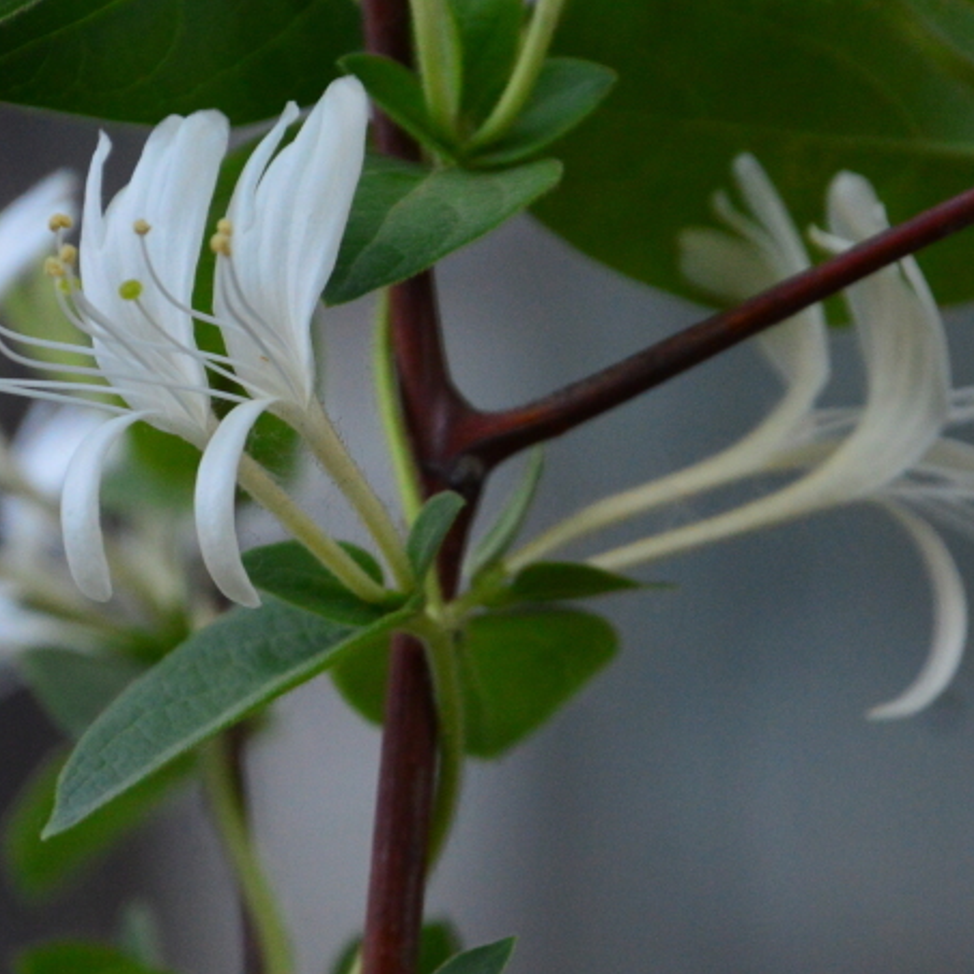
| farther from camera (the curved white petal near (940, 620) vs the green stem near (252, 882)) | the green stem |
